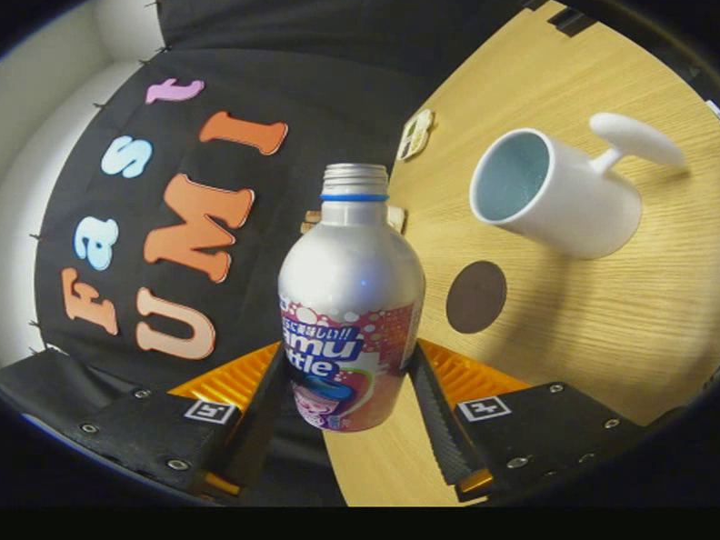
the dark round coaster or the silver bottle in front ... the silver bottle
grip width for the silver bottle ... 5.6 centimetres
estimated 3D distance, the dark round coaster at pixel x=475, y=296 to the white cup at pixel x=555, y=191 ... 17.3 centimetres
